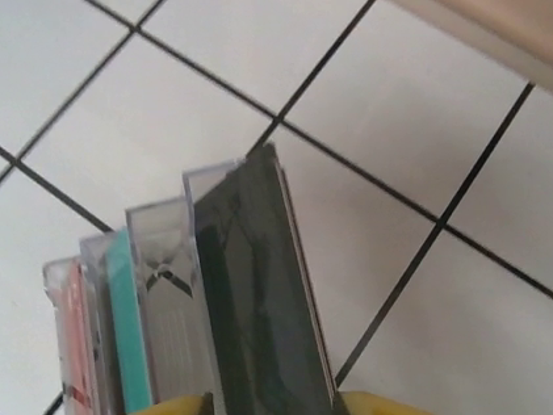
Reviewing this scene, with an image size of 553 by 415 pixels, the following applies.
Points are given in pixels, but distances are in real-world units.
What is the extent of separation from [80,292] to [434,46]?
0.224 m

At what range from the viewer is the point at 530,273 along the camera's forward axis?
0.831 feet

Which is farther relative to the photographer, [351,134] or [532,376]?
[351,134]

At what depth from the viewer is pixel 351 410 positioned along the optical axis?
0.273 ft

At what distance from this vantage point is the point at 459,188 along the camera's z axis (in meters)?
0.267

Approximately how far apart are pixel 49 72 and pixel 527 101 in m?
0.261

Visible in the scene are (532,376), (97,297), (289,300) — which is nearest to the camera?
(289,300)

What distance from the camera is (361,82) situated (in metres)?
0.286

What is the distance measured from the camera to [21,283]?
251mm

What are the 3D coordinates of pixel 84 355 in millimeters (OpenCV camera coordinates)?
(-76, 59, 200)

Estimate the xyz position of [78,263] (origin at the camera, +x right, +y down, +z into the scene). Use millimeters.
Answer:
(-79, 22, 204)

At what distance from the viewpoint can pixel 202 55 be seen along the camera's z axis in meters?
0.291

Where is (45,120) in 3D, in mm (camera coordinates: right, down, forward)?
(-125, -47, 278)

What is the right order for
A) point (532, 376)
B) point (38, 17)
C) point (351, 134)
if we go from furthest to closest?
point (38, 17) → point (351, 134) → point (532, 376)

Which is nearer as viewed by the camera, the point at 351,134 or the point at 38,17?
the point at 351,134

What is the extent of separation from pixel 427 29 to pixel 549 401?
0.662ft

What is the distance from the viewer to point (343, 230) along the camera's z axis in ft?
0.852

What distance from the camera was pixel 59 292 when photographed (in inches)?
9.21

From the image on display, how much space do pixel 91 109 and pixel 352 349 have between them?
185 mm

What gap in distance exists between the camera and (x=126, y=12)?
299 mm

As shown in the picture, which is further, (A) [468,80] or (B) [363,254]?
(A) [468,80]

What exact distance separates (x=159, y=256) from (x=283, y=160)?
0.355 feet

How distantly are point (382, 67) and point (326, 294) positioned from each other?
129 millimetres
